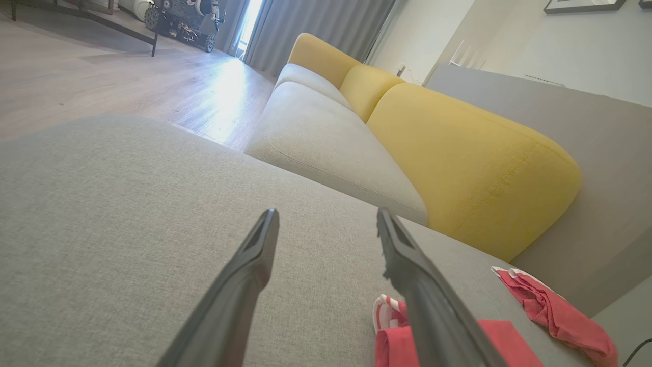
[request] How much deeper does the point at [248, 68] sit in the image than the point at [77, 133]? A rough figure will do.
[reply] 278 cm.
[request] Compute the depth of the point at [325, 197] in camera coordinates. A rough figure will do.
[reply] 42 cm.
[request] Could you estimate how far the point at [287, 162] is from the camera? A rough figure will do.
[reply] 60 cm.
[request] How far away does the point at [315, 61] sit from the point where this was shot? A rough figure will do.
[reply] 261 cm.
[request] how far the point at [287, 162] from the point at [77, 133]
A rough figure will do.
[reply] 38 cm.
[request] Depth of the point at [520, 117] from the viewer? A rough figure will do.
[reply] 100 cm.
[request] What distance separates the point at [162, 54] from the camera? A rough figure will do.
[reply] 190 cm.
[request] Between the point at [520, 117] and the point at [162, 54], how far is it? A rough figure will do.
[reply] 240 cm.
